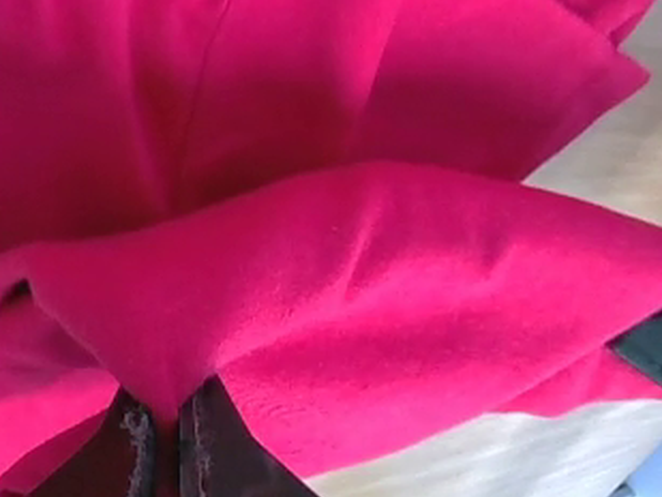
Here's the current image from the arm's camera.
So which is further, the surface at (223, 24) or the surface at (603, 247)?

surface at (603, 247)

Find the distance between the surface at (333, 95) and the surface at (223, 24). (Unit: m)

0.037

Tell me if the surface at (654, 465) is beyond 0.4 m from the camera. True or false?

true

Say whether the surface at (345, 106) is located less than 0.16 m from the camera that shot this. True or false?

false

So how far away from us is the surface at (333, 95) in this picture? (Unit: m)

0.210

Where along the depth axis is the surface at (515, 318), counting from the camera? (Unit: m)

0.216

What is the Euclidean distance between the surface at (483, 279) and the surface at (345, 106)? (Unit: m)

0.054

